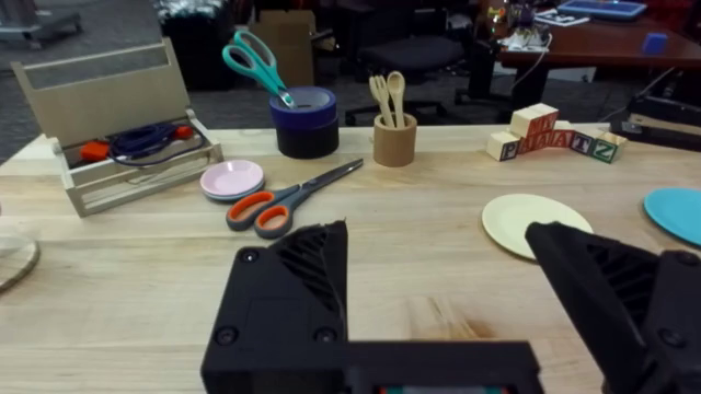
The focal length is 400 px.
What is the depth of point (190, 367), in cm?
32.1
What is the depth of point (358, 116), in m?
2.749
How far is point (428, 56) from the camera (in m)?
2.128
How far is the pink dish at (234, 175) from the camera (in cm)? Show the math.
Real size ≈ 7.9 cm
Edge pixels: (200, 184), (262, 171)
Size in pixels = √((262 − 200)² + (184 − 171)²) = 63 px
Distance = focal length × real size ÷ size in pixels = 400 × 7.9 ÷ 63 = 50.2 cm
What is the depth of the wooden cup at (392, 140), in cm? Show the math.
Real size ≈ 5.5 cm
Edge pixels: (374, 140), (414, 140)
Size in pixels = 414 − 374 = 40 px
Distance = focal length × real size ÷ size in pixels = 400 × 5.5 ÷ 40 = 55.0 cm
